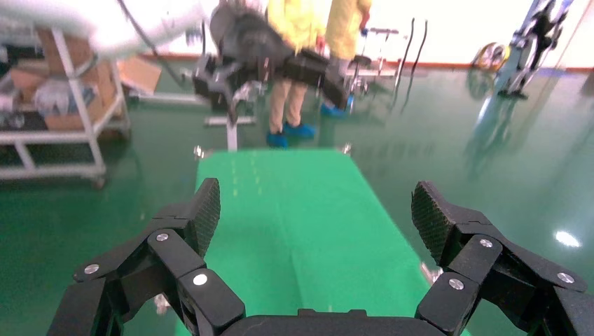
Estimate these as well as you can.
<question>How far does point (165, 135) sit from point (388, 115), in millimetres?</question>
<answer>About 2030 mm apart.</answer>
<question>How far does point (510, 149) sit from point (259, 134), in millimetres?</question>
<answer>About 2079 mm apart.</answer>
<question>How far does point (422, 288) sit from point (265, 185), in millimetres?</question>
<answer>About 535 mm apart.</answer>
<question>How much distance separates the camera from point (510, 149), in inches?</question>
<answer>Estimated at 99.4 in.</answer>
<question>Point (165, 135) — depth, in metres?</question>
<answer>Maybe 2.303 m.</answer>
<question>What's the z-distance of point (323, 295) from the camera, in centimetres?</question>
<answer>I'd estimate 68.1 cm.</answer>
